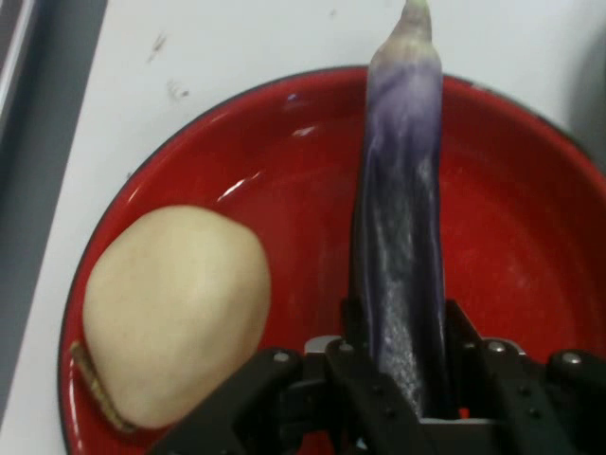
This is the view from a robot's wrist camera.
Between the spot at pixel (x=553, y=311) and the spot at pixel (x=6, y=399), the one that lies farther from the camera is the spot at pixel (x=6, y=399).
In the comparison between the spot at pixel (x=27, y=380) and the spot at pixel (x=581, y=192), the closer to the camera is the spot at pixel (x=581, y=192).
Straight-line distance, the spot at pixel (x=523, y=163) to the spot at pixel (x=485, y=113): 2.7 centimeters.
In camera coordinates, the spot at pixel (x=470, y=81) has a depth of 25.6 centimeters.
Along the camera's viewing axis, the spot at pixel (x=485, y=113) is 25.1 centimeters out.
Measured point to point, the spot at pixel (x=27, y=380) and the spot at pixel (x=6, y=399) are 2.7 centimeters apart.
